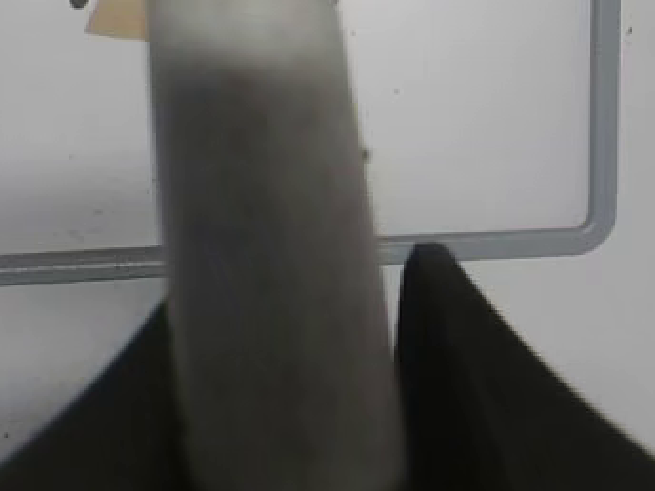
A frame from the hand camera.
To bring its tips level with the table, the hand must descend 13 centimetres.
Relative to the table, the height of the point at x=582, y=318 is 0 centimetres.
